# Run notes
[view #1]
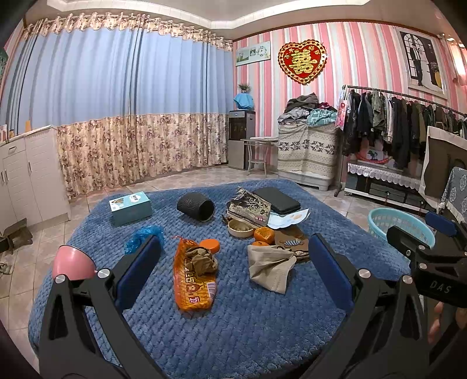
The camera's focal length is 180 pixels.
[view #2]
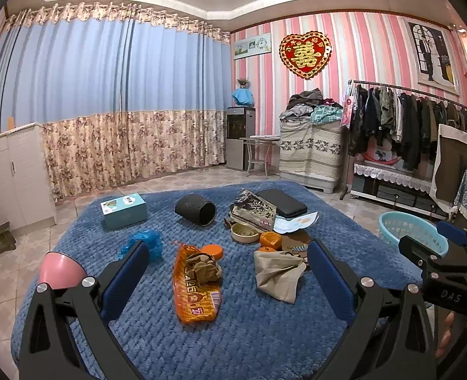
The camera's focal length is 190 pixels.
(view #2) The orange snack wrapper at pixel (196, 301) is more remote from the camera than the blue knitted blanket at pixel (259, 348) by 6.6 cm.
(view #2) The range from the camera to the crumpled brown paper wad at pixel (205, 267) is 25.1 cm.
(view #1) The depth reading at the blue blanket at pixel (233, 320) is 18.5 cm.
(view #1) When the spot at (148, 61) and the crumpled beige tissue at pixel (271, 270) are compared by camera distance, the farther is the spot at (148, 61).
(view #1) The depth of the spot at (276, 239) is 35.0 cm.
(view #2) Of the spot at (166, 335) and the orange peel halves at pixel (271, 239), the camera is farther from the orange peel halves at pixel (271, 239).
